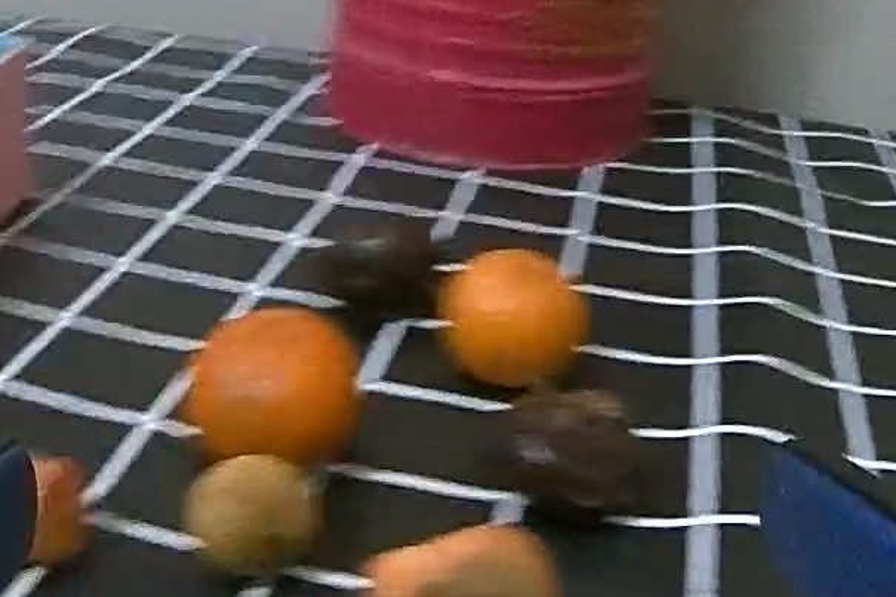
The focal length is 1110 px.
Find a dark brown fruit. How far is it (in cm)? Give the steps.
Location: (570, 443)
Endpoints: (507, 454), (640, 454)
Size in the image = 640 - 507 = 133 px
Actual size ≈ 3.1 cm
Distance from the camera = focal length × actual size / size in the image = 1110 × 3.1 / 133 = 25.9 cm
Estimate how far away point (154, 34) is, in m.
0.60
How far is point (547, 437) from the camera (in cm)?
24.3
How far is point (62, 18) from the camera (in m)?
0.64
